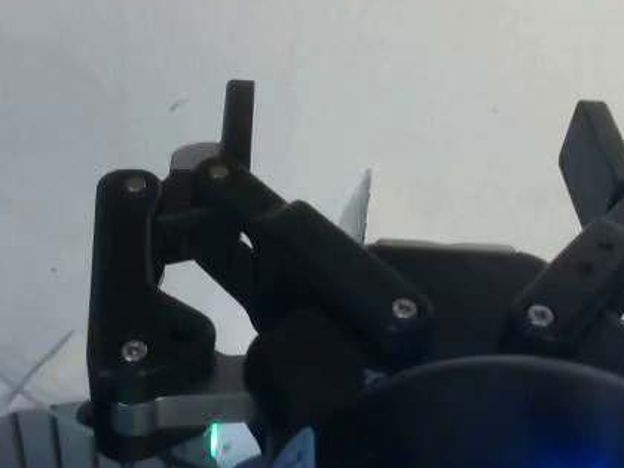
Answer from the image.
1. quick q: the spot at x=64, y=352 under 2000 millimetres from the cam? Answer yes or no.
yes
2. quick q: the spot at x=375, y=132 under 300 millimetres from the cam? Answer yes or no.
no
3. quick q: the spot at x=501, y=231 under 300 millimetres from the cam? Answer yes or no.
no
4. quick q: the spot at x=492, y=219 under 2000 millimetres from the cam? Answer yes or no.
yes
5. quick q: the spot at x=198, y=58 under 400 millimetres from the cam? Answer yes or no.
no
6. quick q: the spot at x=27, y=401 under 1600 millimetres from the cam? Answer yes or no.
yes
